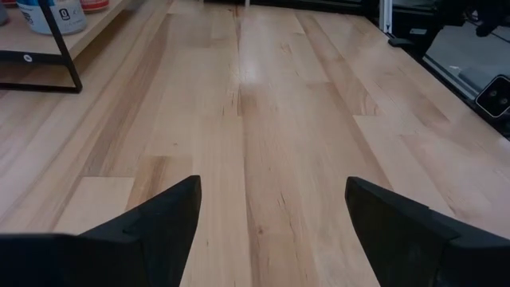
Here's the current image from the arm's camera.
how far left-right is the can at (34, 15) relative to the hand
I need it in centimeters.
left by 24.4cm
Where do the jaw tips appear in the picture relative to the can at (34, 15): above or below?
below
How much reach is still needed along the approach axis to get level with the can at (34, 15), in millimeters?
202mm
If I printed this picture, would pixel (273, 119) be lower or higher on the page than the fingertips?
higher
